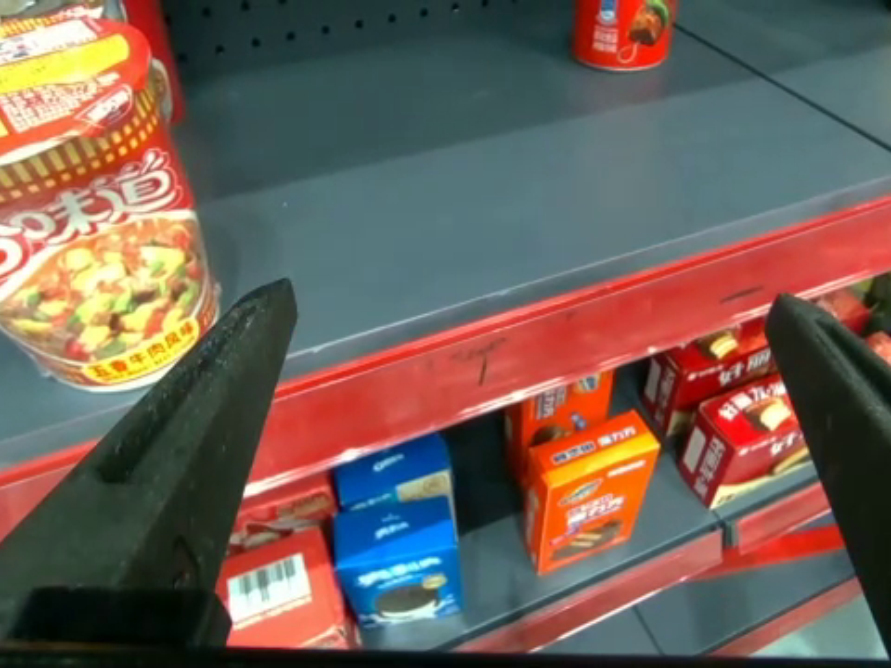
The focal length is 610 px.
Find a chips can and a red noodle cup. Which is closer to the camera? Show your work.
Chips can: pixel (641, 39), depth ≈ 39.2 cm
Red noodle cup: pixel (43, 197), depth ≈ 17.8 cm
Depths: 17.8 < 39.2
Closer to the camera: red noodle cup
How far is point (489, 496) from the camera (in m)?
0.633
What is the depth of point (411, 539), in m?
0.484
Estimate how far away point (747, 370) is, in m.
0.642
